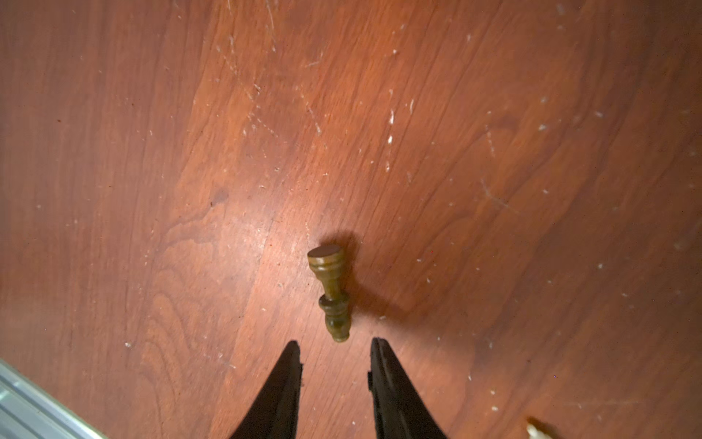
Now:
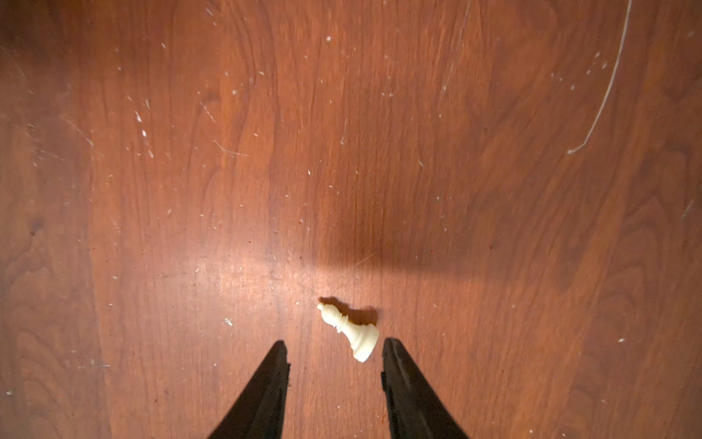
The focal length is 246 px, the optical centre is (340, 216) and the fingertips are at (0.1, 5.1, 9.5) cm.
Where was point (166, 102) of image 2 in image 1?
[437, 111]
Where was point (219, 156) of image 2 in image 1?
[477, 199]
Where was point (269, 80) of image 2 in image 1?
[606, 127]
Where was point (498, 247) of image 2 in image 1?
out of view
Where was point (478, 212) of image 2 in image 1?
out of view
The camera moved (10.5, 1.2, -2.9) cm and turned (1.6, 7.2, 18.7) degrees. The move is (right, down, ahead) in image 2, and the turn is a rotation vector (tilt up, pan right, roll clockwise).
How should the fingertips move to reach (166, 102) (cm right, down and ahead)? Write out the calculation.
Same point in image 1: (437, 111)
Lens distortion: small
Corrected for the turn = (437, 111) rotated by (-1.6, -7.2, -18.7) degrees = (367, 103)
Shift in x = 367 − 166 = 201 px
Pixels from centre = 367 − 340 = 27 px
Depth = (focal length × move right − pixels from centre × move ahead) / shift = (246 × 10.5 − 27 × (-2.9)) / 201 = (2583 − (-78.3)) / 201 = 2661.3 / 201 = 13.2 cm
Right of the camera ≈ -9.3 cm
Down from the camera ≈ -5.7 cm
From the fingertips = (right, down, depth) − fingertips = (-9.3, -5.7, 13.2) − (0.1, 5.1, 9.5) = (-9.4, -10.8, 3.7) cm
Would closing now pinch that exact spot? no
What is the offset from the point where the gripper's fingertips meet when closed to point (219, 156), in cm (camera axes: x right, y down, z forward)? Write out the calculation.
Same point in image 1: (477, 199)
Lens distortion: small
Corrected for the turn = (477, 199) rotated by (-1.6, -7.2, -18.7) degrees = (428, 171)
Shift in x = 428 − 219 = 209 px
Pixels from centre = 428 − 340 = 88 px
Depth = (focal length × move right − pixels from centre × move ahead) / shift = (246 × 10.5 − 88 × (-2.9)) / 209 = (2583 − (-255.2)) / 209 = 2838.2 / 209 = 13.6 cm
Right of the camera ≈ -6.7 cm
Down from the camera ≈ -3.1 cm
From the fingertips = (right, down, depth) − fingertips = (-6.7, -3.1, 13.6) − (0.1, 5.1, 9.5) = (-6.8, -8.2, 4.1) cm
Would closing now pinch that exact spot? no
